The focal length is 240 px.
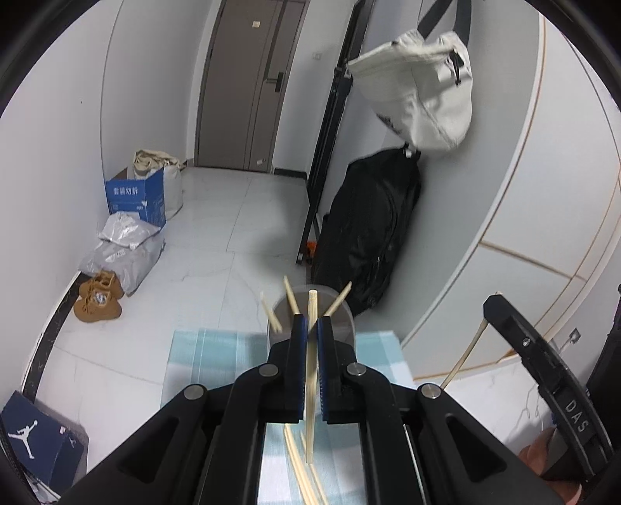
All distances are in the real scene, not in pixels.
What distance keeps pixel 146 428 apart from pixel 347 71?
1030mm

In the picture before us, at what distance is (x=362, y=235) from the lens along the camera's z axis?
505 millimetres

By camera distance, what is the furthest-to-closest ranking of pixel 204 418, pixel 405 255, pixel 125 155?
pixel 125 155 > pixel 405 255 > pixel 204 418

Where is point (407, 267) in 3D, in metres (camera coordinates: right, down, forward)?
(0.234, 0.004, 0.545)

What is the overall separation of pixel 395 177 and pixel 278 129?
2058 millimetres

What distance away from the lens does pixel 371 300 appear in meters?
0.587

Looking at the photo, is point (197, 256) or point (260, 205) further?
point (260, 205)

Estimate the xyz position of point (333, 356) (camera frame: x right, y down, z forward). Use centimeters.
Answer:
(0.9, 3.4, 8.6)

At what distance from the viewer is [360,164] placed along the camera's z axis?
533 mm

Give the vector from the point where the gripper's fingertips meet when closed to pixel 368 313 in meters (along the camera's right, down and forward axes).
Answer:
(0.179, 0.111, 0.587)

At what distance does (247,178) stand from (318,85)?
117.1cm

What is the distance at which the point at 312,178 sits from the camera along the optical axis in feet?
7.125

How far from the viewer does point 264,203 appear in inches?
70.68

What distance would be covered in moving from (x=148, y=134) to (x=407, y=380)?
6.278ft

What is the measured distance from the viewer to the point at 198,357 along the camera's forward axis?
35.6 cm

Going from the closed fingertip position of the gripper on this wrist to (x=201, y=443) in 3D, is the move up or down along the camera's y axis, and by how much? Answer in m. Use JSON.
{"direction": "down", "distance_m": 0.018}

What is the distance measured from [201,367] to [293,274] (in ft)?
2.940

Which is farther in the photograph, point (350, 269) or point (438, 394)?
point (350, 269)

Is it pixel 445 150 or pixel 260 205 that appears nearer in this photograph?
pixel 445 150

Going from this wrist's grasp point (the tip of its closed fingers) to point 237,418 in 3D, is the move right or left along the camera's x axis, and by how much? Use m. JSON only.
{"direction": "left", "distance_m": 0.020}

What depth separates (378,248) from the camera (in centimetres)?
50.3

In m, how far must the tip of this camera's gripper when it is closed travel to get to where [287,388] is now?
0.060

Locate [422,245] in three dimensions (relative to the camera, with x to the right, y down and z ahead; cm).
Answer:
(25.0, -4.5, 49.1)

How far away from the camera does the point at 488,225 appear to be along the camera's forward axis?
327mm

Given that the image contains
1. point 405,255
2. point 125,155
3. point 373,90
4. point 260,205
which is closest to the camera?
point 373,90

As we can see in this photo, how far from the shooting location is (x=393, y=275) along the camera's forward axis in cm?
60.1

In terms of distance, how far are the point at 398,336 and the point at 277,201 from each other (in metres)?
1.559
